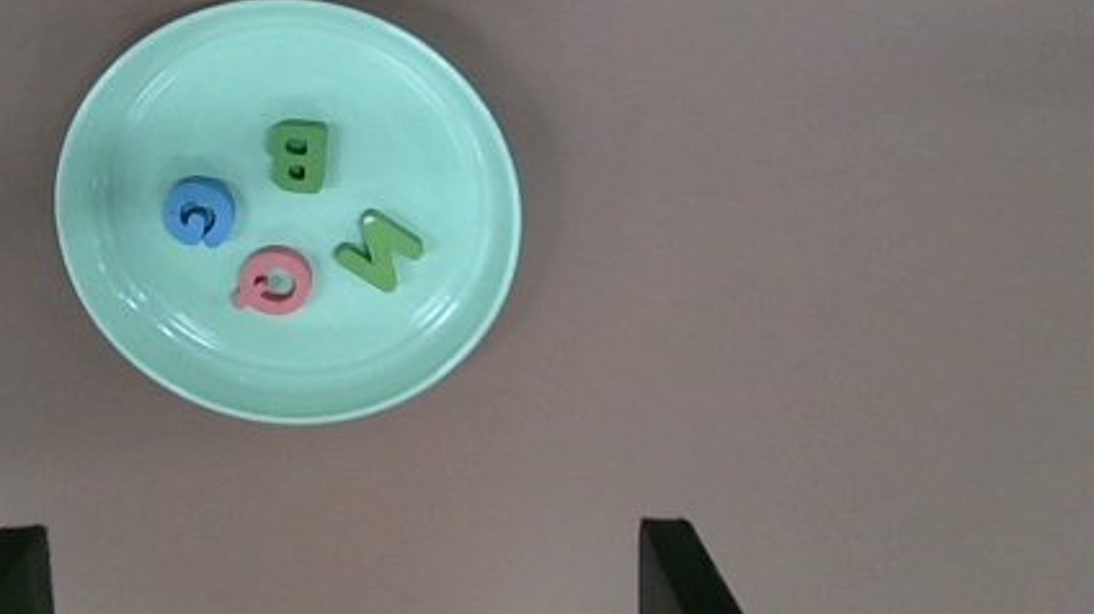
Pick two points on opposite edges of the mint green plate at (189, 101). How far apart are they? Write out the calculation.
True size ≈ 19.7 cm
Edges: (58, 210), (519, 210)
Size in pixels = 519 - 58 = 461 px
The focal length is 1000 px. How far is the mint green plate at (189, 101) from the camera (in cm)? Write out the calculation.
Depth = focal length × true size / size in pixels = 1000 × 19.7 / 461 = 42.7 cm
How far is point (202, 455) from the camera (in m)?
0.500
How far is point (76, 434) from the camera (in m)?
0.497
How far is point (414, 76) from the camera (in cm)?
42.2
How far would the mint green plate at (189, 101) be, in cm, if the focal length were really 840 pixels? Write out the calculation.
Depth = focal length × true size / size in pixels = 840 × 19.7 / 461 = 35.9 cm
